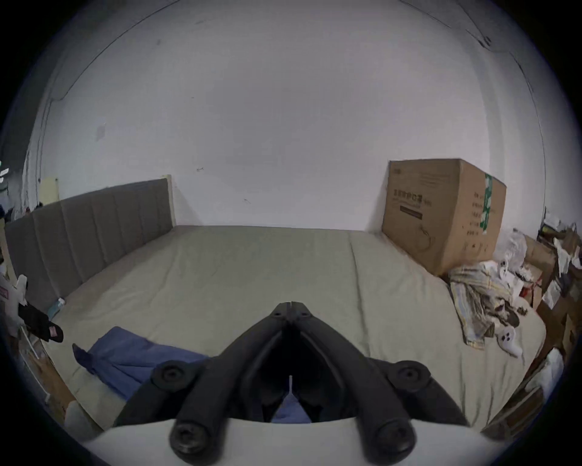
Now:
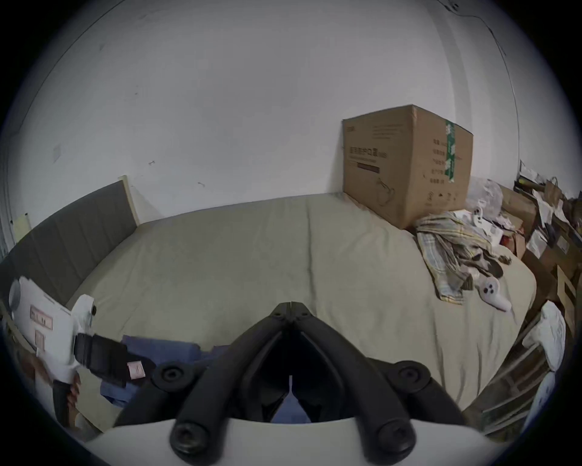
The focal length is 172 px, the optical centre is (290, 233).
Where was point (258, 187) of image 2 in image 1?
[302, 214]
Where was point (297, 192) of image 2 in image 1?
[338, 225]
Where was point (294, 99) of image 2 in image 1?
[348, 134]
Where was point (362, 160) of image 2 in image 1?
[406, 205]
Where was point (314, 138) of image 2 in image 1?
[362, 176]
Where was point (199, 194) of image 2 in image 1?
[243, 209]
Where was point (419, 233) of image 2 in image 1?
[453, 282]
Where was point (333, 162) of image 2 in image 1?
[376, 201]
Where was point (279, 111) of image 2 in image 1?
[333, 144]
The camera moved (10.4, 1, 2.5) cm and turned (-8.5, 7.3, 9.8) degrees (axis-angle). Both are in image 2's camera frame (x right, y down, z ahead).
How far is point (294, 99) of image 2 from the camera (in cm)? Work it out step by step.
Same point in image 1: (348, 134)
Lens distortion: too large to triangulate
Estimated depth ≈ 82.4 cm
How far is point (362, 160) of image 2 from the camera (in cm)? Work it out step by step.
Same point in image 1: (406, 205)
Lens distortion: too large to triangulate
Estimated depth ≈ 82.0 cm
